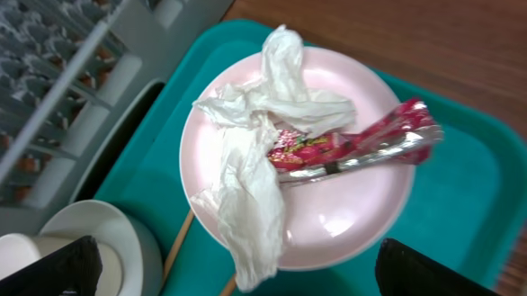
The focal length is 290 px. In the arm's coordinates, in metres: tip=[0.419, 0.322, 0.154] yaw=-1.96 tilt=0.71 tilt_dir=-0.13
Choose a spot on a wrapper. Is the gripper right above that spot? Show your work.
Wrapper: at (347, 148)
Spot straight below the gripper: (274, 236)
Error right in the image ≈ 0.054 m
Error up in the image ≈ 0.060 m
Image right, in the arm's axes = (cos(yaw), sin(yaw)) = (cos(-1.96), sin(-1.96)) = (-0.379, -0.925)
Image up, in the arm's axes = (-sin(yaw), cos(yaw)) = (0.925, -0.379)
Move = error right * image right + error up * image up = 0.054 * (-0.379, -0.925) + 0.060 * (0.925, -0.379) = (0.035, -0.073) m
Target = tip + move = (0.419, 0.322) + (0.035, -0.073) = (0.454, 0.249) m
Distance to move = sqrt(0.035^2 + (-0.073)^2) = 0.081 m
Lined up (within 0.02 m)? 0.081 >= 0.02, so no
